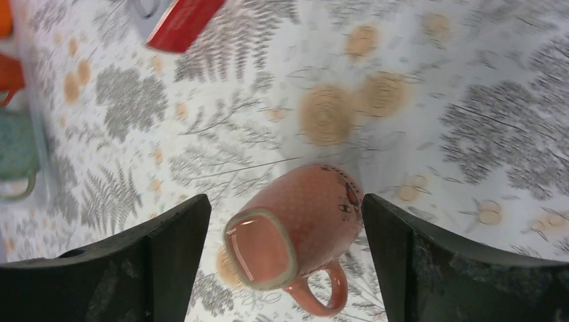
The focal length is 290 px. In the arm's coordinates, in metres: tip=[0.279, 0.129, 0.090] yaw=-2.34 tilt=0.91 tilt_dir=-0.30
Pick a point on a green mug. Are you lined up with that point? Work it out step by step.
Green mug: pixel (18, 149)
Spot straight below the gripper: (293, 197)
Error right in the picture ~ -0.444 m
Error up in the picture ~ 0.020 m
Picture right, in the arm's axes = (cos(yaw), sin(yaw)) = (cos(-2.34), sin(-2.34)) = (-0.696, -0.718)
Picture up, in the arm's axes = (-sin(yaw), cos(yaw)) = (0.718, -0.696)
Move = error right * picture right + error up * picture up = -0.444 * (-0.696, -0.718) + 0.020 * (0.718, -0.696) = (0.323, 0.305) m
Target = tip + move = (0.279, 0.129) + (0.323, 0.305) = (0.602, 0.434) m
Length of the move = sqrt(0.323**2 + 0.305**2) = 0.444 m
Lined up (within 0.02 m)? 0.444 >= 0.02, so no
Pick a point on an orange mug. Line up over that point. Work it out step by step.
Orange mug: pixel (295, 227)
Spot straight below the gripper: (293, 197)
Error right in the picture ~ 0.007 m
Error up in the picture ~ -0.013 m
Picture right, in the arm's axes = (cos(yaw), sin(yaw)) = (cos(-2.34), sin(-2.34)) = (-0.696, -0.718)
Picture up, in the arm's axes = (-sin(yaw), cos(yaw)) = (0.718, -0.696)
Move = error right * picture right + error up * picture up = 0.007 * (-0.696, -0.718) + (-0.013) * (0.718, -0.696) = (-0.014, 0.004) m
Target = tip + move = (0.279, 0.129) + (-0.014, 0.004) = (0.265, 0.133) m
Length of the move = sqrt((-0.014)**2 + 0.004**2) = 0.015 m
Lined up already (within 0.02 m)? 0.015 < 0.02, so yes
